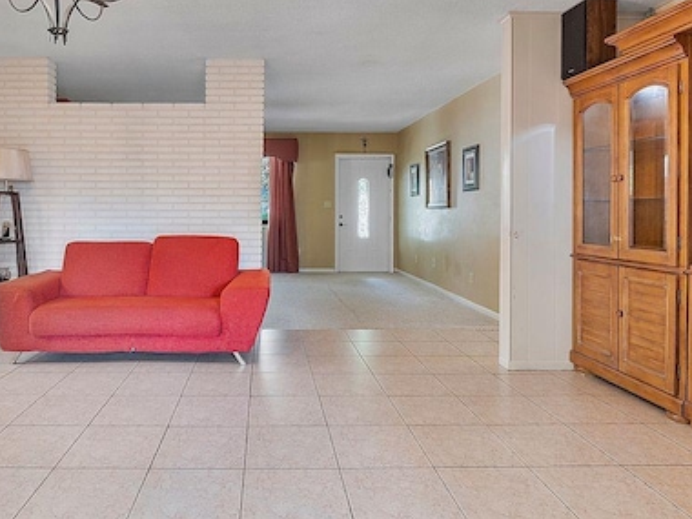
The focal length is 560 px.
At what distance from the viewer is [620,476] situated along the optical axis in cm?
249

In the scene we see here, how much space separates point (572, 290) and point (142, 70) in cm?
402

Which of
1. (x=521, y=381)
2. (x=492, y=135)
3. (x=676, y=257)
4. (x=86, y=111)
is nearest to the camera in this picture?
(x=676, y=257)

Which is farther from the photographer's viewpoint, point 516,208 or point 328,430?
point 516,208

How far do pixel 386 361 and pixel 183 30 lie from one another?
2.77 m

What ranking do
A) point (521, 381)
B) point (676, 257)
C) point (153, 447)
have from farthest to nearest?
point (521, 381) > point (676, 257) > point (153, 447)

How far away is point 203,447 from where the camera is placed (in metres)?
2.52

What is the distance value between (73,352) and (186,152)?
188 cm

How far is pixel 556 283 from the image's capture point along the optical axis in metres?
3.99

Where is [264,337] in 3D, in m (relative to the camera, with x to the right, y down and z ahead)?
(-0.69, 0.64, 4.69)

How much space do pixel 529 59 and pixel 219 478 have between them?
3.19 m

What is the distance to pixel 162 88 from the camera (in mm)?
5787

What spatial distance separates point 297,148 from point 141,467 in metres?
7.41

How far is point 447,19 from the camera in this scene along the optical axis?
3860 mm

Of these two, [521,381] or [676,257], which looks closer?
[676,257]

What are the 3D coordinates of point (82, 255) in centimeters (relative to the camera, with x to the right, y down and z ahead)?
(-206, -3, 418)

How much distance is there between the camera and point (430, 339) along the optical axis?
4801 millimetres

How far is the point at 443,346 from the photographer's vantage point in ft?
15.0

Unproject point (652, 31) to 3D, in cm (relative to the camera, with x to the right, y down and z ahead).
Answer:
(157, -119, 307)

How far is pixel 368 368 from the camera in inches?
152

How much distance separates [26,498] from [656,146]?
3.41m

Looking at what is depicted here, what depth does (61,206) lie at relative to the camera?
460cm

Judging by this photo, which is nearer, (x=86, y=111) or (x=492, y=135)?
(x=86, y=111)
